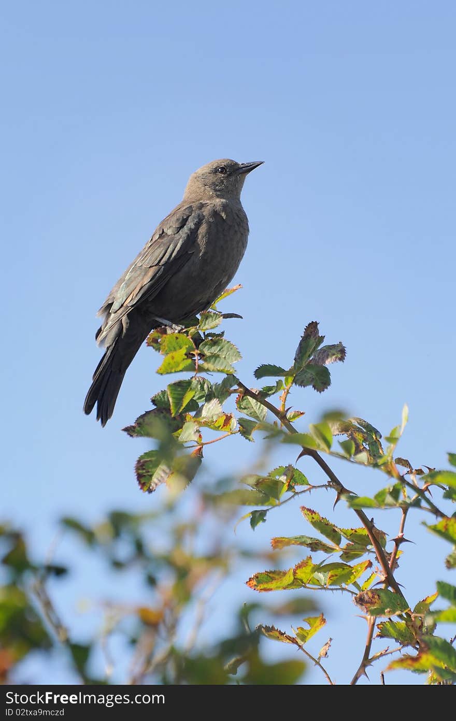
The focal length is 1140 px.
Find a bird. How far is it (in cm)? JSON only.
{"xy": [172, 273], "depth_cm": 74.7}
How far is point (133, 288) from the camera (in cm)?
74.2
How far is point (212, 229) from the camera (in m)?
0.76
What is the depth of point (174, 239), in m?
0.75
